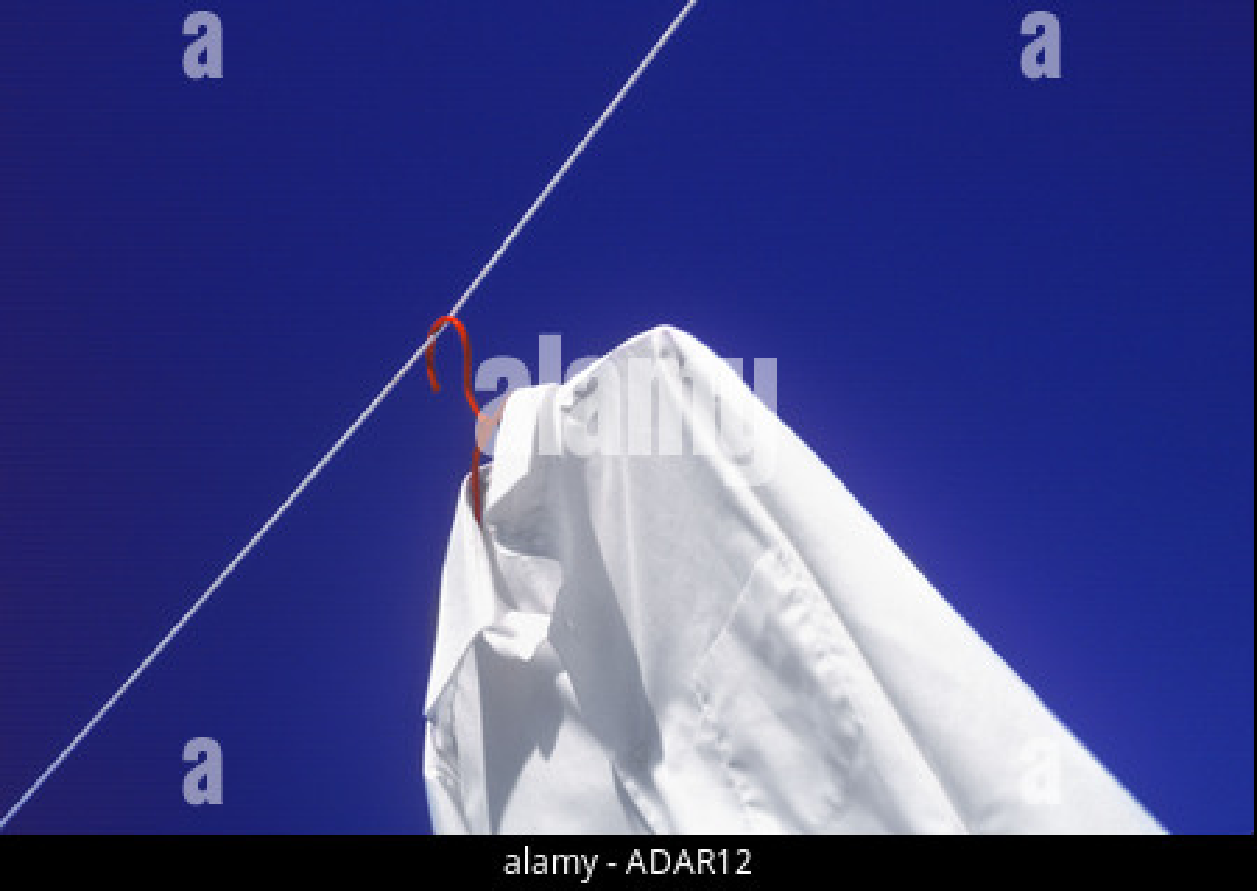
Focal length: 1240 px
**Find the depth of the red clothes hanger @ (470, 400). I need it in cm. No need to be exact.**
About 66 centimetres

